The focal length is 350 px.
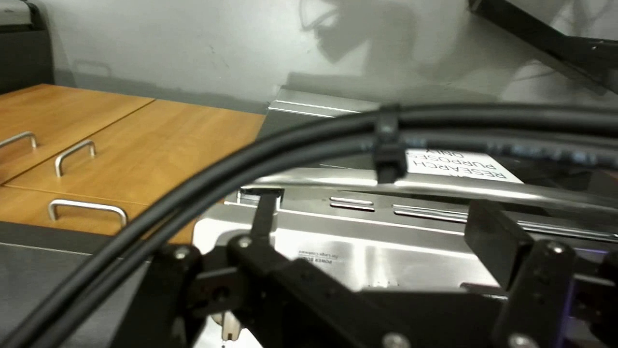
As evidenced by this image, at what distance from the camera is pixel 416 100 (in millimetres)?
1195

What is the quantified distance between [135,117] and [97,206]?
1.738ft

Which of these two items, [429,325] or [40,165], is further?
[40,165]

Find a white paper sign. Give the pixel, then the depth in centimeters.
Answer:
[458,165], 62.2 centimeters

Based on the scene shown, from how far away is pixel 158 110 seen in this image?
1.033m

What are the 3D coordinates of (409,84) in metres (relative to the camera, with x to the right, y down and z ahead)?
(0.329, -0.296, 1.174)

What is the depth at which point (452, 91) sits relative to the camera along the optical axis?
1.173m

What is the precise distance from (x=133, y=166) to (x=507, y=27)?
106.0cm

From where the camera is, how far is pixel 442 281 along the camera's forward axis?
331 mm

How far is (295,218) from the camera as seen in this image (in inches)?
13.37

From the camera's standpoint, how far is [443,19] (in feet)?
3.548

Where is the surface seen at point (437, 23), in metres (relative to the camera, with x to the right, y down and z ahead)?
(0.392, -0.462, 1.088)

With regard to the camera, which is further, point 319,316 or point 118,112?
point 118,112

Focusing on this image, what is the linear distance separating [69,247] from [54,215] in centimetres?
13.7

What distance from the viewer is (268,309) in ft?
0.328

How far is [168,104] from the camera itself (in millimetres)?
1109

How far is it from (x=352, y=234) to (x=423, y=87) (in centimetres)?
97.2

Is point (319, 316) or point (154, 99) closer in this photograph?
point (319, 316)
